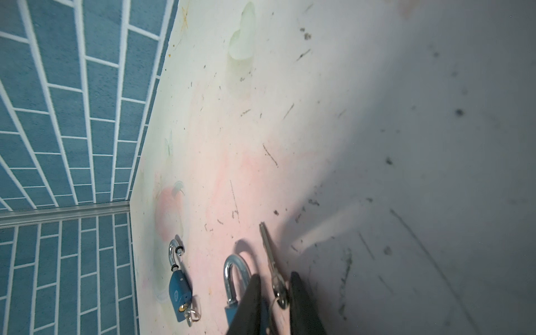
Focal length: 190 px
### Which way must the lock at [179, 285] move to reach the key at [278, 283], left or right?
right

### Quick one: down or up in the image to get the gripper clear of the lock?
up

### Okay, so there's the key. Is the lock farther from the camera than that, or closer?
farther

